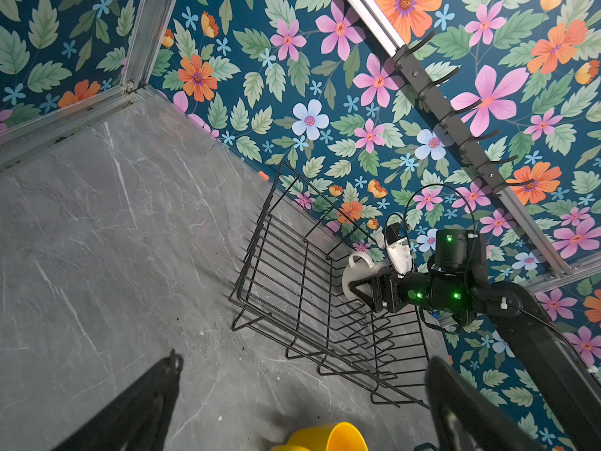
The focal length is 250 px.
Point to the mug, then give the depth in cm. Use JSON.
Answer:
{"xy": [350, 277], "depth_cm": 50.6}

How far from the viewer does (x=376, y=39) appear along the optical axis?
47.3cm

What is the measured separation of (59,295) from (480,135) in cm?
78.4

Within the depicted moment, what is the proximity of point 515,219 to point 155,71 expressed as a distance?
3.109 feet

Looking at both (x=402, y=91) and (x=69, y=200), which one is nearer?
(x=69, y=200)

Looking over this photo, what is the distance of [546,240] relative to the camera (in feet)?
2.217

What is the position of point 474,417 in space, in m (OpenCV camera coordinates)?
(0.052, 0.053, 0.073)

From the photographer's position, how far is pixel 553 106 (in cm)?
51.3

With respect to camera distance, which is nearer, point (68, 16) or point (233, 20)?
point (68, 16)

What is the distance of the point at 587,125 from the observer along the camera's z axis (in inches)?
20.67

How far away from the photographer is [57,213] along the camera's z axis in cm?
32.8

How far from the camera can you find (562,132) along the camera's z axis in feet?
1.771

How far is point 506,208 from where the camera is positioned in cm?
63.8

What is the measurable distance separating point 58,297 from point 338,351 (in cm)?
45.7

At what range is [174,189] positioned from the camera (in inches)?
18.31

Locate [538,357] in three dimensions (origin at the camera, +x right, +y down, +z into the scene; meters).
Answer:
(0.288, 0.149, 0.298)

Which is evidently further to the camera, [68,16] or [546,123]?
[546,123]

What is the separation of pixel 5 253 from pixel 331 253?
0.587 meters
